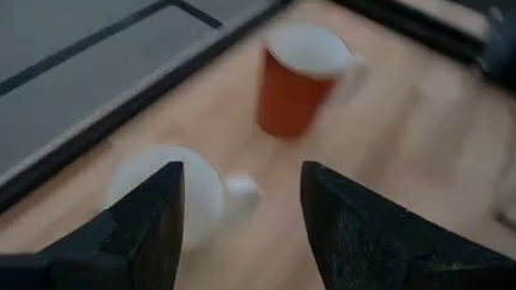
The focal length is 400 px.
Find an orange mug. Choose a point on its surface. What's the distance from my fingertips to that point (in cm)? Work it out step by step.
Where the fingertips would meet: at (248, 182), depth ≈ 11.0 cm
Orange mug: at (310, 61), depth ≈ 42.0 cm
Forward = object depth - fingertip depth = 42.0 - 11.0 = 31.0 cm
Right of the fingertips ≈ 9.5 cm
Down from the fingertips ≈ -7.4 cm
Total distance = sqrt(forward^2 + right^2 + down^2) = sqrt(31.0^2 + 9.5^2 + (-7.4)^2) = 33.3 cm
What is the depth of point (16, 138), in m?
1.448
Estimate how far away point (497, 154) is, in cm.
51.2
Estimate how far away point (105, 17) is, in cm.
201.2
